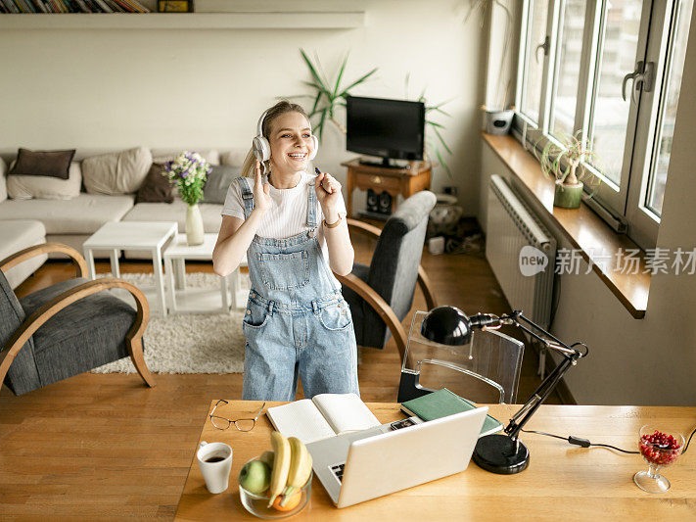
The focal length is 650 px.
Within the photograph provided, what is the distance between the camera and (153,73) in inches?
222

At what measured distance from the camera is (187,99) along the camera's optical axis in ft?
18.7

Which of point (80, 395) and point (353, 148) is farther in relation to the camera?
point (353, 148)

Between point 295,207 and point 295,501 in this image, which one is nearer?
point 295,501

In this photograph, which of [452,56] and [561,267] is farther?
[452,56]

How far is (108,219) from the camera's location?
16.0 feet

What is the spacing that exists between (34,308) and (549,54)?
3.44 m

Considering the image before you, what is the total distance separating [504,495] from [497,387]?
1.76 ft

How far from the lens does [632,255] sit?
2.64m

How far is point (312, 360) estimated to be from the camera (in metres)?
2.03

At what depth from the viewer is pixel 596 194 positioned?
3.27 meters

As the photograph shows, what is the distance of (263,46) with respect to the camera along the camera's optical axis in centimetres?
555

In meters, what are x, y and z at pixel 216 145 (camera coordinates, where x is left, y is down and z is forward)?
(1.17, -1.03, 5.83)

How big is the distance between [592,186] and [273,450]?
8.23 feet

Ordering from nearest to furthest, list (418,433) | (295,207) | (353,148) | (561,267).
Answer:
(418,433) < (295,207) < (561,267) < (353,148)

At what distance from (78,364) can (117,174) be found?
278 cm

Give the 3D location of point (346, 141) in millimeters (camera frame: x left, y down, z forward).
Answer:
(17, -1017, 5574)

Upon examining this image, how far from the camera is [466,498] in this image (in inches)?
56.7

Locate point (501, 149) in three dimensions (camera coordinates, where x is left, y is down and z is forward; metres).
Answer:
(-1.09, -0.79, 4.66)

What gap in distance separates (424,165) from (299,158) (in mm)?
3556

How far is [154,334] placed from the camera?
3.83 meters

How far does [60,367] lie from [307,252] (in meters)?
1.60

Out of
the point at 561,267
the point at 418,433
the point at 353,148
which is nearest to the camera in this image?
the point at 418,433
